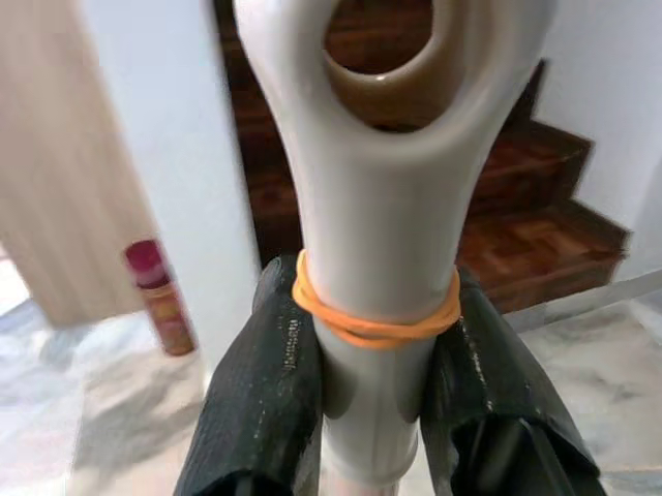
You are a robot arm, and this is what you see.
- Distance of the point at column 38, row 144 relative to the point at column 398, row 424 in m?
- 1.078 meters.
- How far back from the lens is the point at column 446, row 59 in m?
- 0.065 meters.
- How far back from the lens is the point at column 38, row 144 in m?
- 0.904 meters.
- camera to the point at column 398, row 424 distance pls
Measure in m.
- 0.078 meters.
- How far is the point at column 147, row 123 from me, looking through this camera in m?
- 0.550 meters.
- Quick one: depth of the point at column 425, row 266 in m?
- 0.059 meters.
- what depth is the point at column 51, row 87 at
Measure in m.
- 0.860 meters.
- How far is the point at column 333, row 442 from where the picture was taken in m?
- 0.084 meters.
